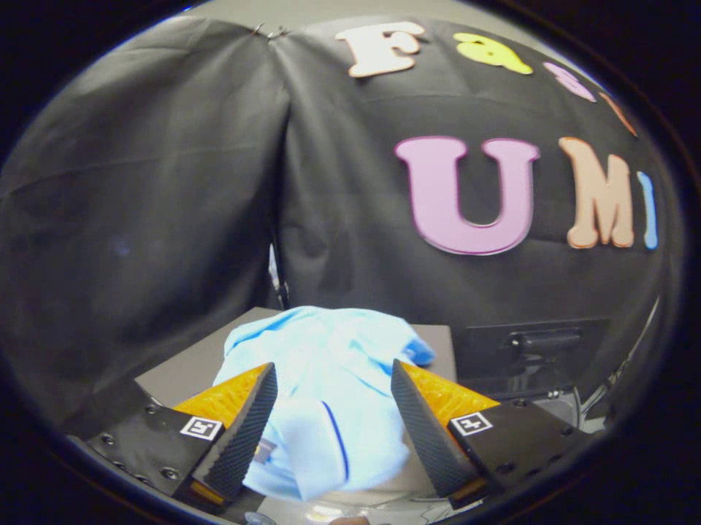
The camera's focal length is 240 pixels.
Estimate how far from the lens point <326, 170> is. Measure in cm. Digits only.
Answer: 53.7
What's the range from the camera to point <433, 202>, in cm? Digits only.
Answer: 48.7
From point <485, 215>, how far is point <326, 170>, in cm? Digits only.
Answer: 38.5
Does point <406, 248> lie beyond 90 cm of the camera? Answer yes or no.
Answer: no
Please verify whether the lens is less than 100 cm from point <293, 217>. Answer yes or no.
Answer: yes
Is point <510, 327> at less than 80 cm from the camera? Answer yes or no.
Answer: yes
